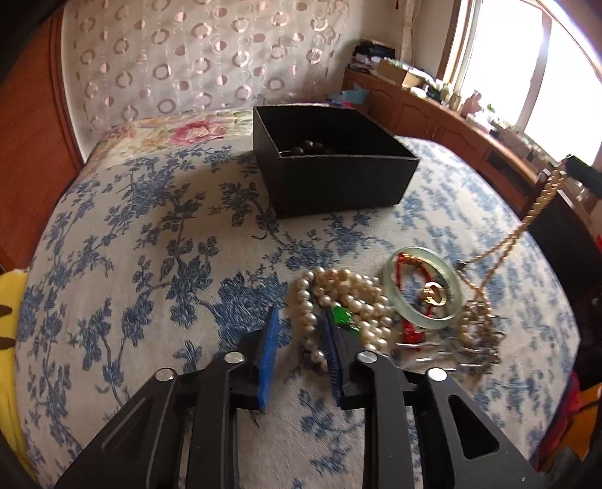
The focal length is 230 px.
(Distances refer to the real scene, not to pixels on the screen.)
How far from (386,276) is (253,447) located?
5.46 inches

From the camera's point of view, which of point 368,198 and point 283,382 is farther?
point 368,198

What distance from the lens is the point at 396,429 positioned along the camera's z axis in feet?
0.14

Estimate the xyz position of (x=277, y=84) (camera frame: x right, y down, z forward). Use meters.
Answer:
(-0.204, -1.482, 1.590)

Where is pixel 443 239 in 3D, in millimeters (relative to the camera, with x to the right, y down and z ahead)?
(142, -16, 199)

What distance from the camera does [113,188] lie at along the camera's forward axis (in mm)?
194

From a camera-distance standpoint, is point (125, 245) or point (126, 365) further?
point (125, 245)

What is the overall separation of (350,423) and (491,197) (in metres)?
0.41

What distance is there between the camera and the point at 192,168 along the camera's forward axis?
22.2cm

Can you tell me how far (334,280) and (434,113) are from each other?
5.101ft

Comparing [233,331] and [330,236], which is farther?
[330,236]

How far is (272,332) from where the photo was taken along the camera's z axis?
3.87 inches

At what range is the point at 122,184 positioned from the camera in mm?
199

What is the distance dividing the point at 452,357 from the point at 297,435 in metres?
0.12

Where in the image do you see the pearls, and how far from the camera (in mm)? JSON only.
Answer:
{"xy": [339, 297], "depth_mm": 140}

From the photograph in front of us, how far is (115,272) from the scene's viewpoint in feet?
0.45

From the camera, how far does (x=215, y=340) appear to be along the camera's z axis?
0.12 m

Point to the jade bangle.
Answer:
[423,288]

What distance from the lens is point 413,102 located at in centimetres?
119.0
